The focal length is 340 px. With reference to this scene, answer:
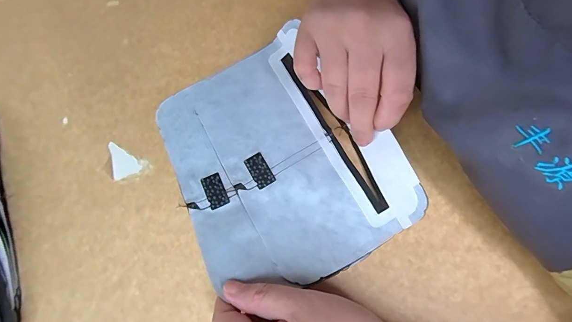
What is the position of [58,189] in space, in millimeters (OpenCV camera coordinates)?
(-191, 24, 293)

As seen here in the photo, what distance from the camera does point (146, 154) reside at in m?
0.300

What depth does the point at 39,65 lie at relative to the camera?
32.7 centimetres

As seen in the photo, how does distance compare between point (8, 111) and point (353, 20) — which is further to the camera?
point (8, 111)

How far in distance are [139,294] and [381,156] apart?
0.217 meters

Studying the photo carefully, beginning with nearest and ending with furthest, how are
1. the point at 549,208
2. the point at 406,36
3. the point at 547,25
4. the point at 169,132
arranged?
the point at 547,25 → the point at 549,208 → the point at 406,36 → the point at 169,132

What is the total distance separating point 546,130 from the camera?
0.172 meters

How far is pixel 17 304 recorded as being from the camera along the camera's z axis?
0.268m

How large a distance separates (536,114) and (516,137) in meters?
0.015

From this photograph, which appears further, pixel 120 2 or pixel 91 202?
pixel 120 2

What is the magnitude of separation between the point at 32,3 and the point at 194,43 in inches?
6.67

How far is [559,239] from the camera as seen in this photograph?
195 mm

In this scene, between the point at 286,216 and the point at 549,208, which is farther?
the point at 286,216

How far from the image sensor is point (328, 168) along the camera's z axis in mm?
281

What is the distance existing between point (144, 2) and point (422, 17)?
26.1 centimetres

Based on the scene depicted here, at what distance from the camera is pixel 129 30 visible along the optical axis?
1.080 feet

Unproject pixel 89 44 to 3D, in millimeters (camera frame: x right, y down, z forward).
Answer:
(-186, -111, 331)

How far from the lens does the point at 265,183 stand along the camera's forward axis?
0.921 ft

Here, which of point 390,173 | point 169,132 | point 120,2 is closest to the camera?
point 390,173

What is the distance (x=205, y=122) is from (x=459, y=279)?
241 millimetres

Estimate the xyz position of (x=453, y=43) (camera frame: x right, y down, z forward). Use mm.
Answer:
(102, -72, 208)

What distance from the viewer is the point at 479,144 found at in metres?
0.203

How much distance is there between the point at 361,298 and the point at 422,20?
200 mm
